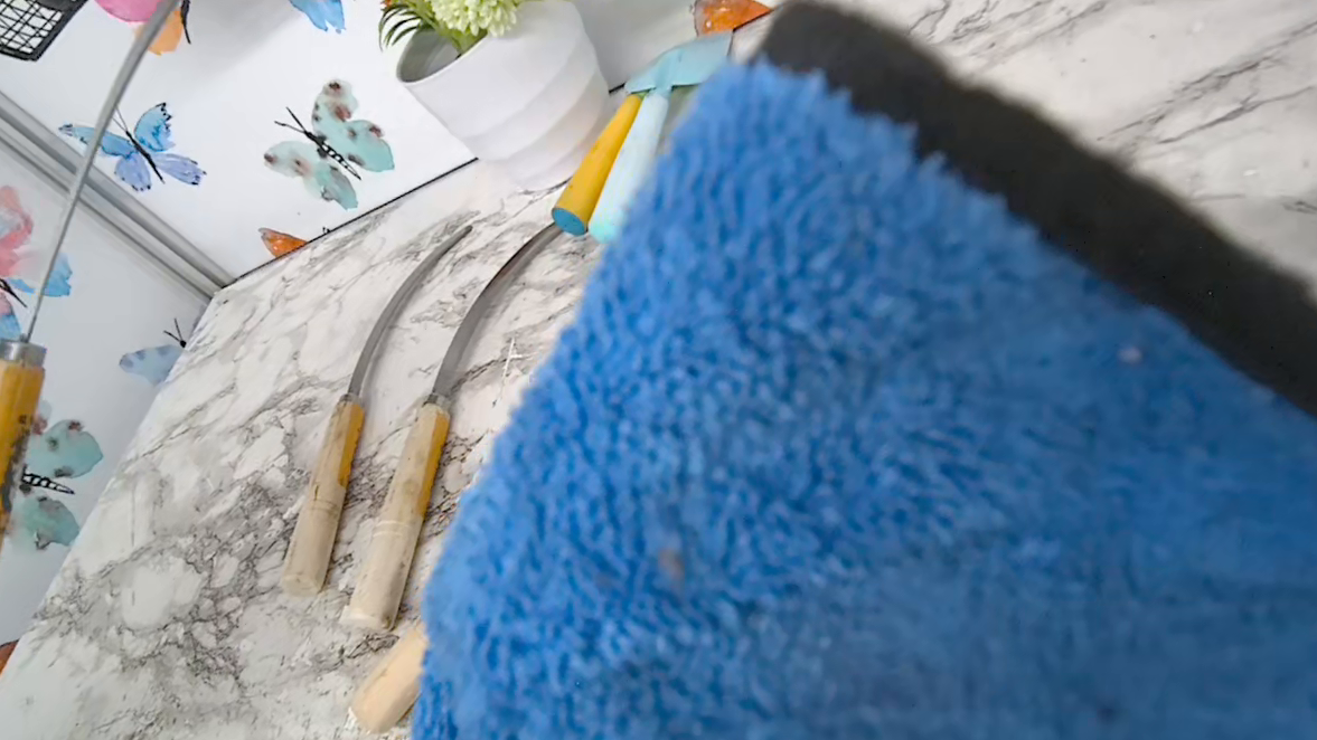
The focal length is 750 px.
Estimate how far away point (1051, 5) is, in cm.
37.0
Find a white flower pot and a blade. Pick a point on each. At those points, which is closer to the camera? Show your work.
White flower pot: at (517, 95), depth ≈ 47.9 cm
Blade: at (367, 357), depth ≈ 54.9 cm
Comparison: 47.9 < 54.9
Closer to the camera: white flower pot
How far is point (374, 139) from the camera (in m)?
0.708
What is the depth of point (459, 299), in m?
0.538
